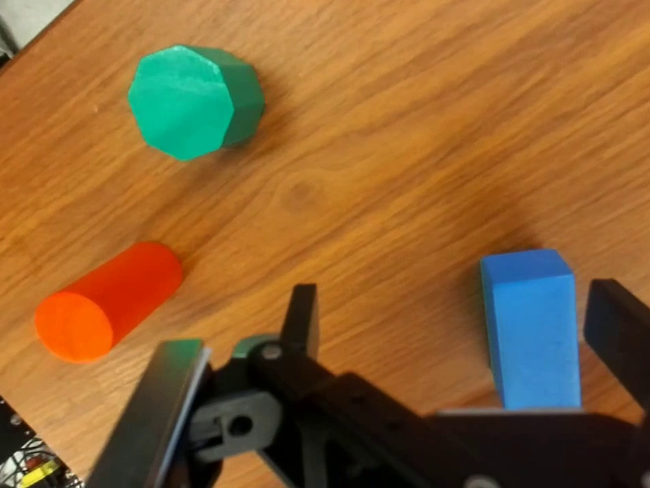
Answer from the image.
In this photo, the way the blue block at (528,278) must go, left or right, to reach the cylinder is left.
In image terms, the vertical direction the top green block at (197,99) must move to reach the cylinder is down.
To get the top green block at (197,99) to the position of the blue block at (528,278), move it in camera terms 5 inches to the right, 2 inches down and 0 inches forward.
